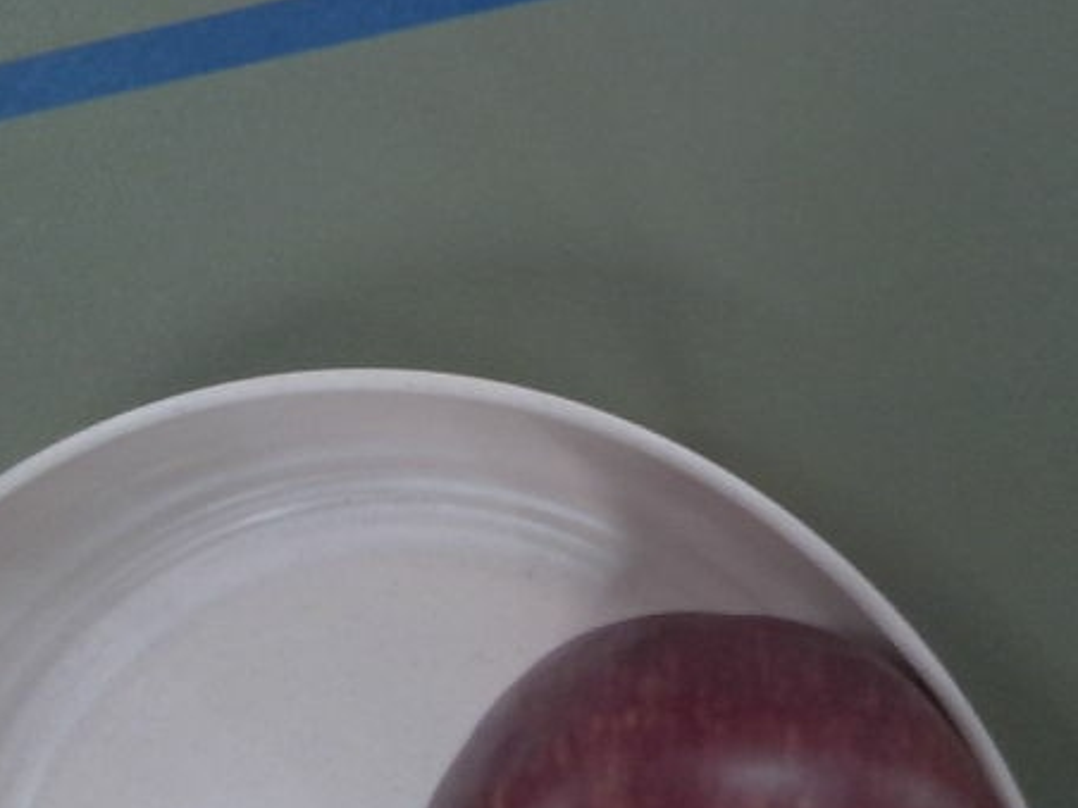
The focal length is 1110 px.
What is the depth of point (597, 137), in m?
0.194
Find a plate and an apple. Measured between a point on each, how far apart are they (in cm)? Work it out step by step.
Plate: pixel (206, 644), depth: about 18.5 cm
Apple: pixel (583, 794), depth: about 13.9 cm
Gap across the image: about 6.5 cm
Depth gap = 18.5 - 13.9 = 4.6 cm
Distance = sqrt(gap across the image^2 + depth gap^2) = sqrt(6.5^2 + 4.6^2) = 8.0 cm
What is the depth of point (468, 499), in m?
0.179
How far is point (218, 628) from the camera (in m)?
0.185
